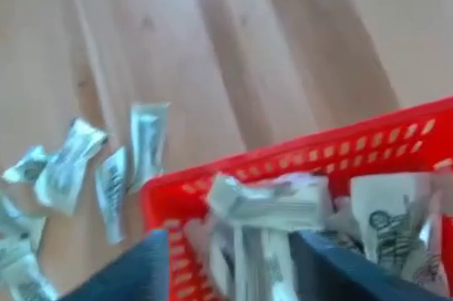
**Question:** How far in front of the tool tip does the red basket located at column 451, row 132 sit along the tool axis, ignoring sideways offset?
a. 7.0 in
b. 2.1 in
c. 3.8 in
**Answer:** b

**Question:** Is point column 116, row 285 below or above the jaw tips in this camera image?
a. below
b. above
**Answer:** a

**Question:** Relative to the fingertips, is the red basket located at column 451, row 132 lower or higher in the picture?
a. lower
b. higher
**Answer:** b

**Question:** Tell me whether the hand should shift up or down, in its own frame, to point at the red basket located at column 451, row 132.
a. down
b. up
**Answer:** b

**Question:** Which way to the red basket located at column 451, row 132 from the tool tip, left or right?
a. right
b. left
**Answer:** a

